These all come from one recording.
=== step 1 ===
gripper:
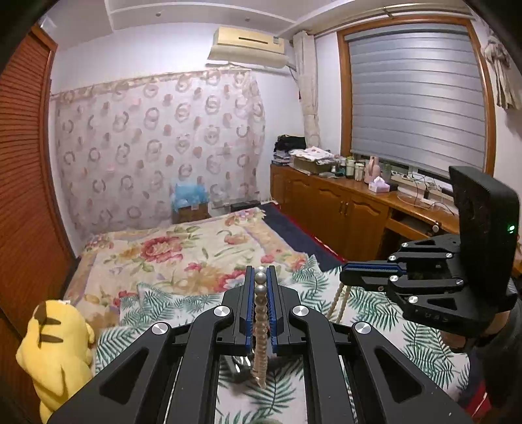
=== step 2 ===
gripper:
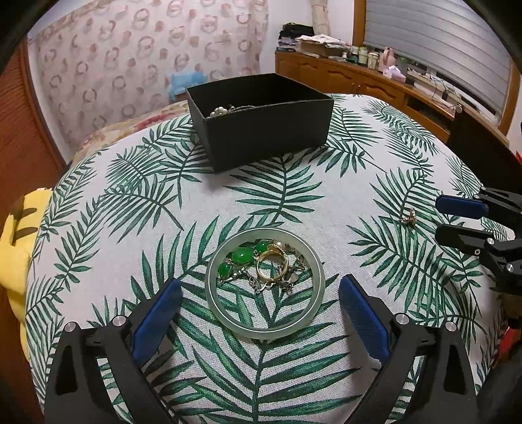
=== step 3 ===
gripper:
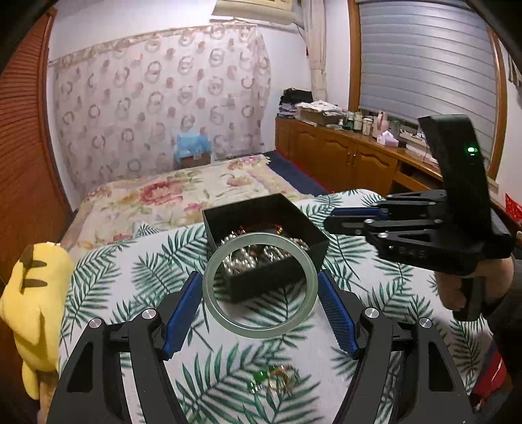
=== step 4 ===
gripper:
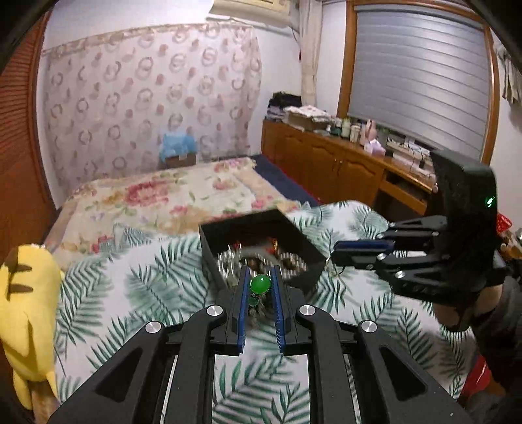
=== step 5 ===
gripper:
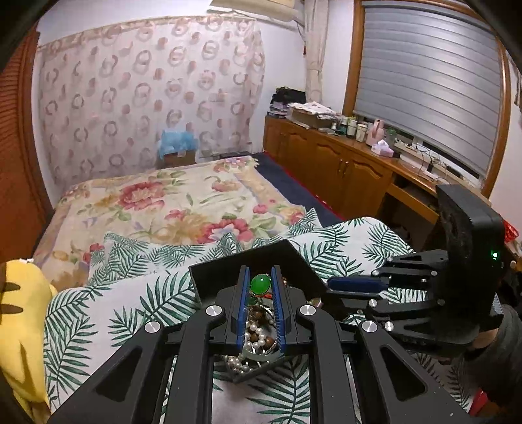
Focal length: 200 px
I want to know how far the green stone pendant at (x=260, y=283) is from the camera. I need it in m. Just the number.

0.13

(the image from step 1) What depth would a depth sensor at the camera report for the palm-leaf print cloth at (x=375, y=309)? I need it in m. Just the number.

0.37

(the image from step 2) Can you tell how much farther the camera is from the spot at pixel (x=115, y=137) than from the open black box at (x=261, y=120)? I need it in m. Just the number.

0.70

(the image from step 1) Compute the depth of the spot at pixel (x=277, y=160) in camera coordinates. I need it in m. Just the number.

2.27

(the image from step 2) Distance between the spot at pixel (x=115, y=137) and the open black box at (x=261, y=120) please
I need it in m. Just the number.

1.16

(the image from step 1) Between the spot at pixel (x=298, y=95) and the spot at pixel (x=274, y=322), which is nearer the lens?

spot at pixel (x=274, y=322)

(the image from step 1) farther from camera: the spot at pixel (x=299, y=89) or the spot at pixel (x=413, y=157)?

spot at pixel (x=299, y=89)

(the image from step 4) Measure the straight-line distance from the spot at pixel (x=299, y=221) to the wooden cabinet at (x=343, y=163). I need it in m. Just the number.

1.24

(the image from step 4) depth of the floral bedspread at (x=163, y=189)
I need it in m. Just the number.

1.03

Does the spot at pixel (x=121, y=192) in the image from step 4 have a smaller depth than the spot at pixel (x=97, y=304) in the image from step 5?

no

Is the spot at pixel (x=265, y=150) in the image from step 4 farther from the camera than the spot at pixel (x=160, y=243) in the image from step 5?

yes

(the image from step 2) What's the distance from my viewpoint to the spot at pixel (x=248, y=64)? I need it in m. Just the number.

1.60

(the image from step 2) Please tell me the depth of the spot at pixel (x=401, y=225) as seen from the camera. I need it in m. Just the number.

0.14

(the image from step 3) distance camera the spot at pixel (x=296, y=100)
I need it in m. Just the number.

1.84

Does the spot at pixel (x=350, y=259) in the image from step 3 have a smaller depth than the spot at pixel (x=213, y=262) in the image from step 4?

no

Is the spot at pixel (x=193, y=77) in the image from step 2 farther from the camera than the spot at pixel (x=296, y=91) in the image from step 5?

no

